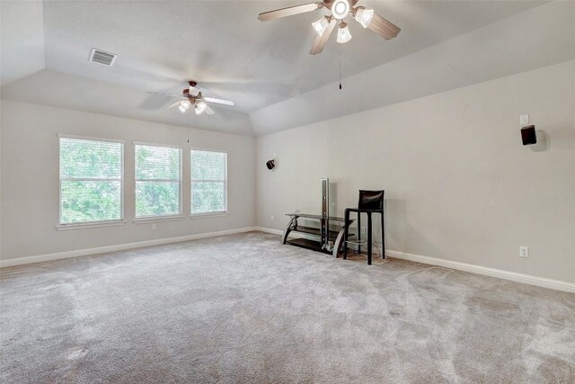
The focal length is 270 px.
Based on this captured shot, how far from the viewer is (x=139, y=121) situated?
5.40 m

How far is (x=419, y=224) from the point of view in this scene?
425cm

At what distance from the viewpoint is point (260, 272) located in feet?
12.5

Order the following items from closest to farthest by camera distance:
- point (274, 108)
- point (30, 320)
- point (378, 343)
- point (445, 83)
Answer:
point (378, 343), point (30, 320), point (445, 83), point (274, 108)

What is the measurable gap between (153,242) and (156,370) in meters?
4.28

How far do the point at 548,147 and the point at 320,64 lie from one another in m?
3.02

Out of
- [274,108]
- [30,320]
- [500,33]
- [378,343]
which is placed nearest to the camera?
[378,343]

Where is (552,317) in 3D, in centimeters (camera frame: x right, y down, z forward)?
(243, 116, 244)

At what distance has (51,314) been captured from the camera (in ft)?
8.42

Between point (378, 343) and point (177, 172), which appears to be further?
point (177, 172)

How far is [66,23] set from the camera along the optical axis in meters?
2.80

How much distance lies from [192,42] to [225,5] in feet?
2.77

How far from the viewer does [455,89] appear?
3826 millimetres

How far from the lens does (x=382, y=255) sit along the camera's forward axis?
14.9 ft

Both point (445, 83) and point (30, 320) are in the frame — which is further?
point (445, 83)

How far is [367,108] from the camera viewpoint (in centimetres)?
481

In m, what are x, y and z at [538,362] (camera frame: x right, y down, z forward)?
(1.74, 1.18, 1.83)

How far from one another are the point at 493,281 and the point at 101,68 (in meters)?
6.14

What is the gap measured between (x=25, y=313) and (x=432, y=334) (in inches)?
148

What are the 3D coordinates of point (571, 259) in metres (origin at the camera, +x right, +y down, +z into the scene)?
(3.25, 0.77, 3.03)

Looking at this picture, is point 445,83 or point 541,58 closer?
point 541,58

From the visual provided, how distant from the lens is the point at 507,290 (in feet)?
10.1

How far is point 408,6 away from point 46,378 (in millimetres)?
4148
